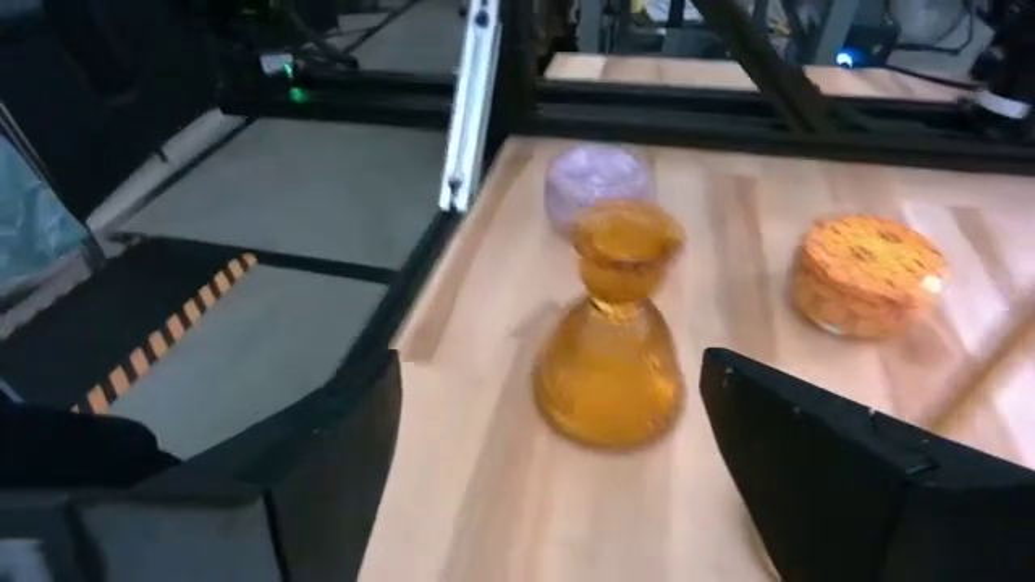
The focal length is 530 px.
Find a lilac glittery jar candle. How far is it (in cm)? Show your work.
Location: (599, 172)
Edge pixels: (545, 201), (641, 162)
Size in the image = sqrt((641 - 545)**2 + (201 - 162)**2) = 104 px
Actual size ~ 6.1 cm
Depth = focal length * actual size / size in the image = 530 * 6.1 / 104 = 31.1 cm
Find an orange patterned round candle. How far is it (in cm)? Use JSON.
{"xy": [867, 280], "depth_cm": 23.3}
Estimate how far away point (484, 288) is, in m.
0.297
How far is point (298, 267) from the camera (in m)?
1.642
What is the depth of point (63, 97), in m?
1.832
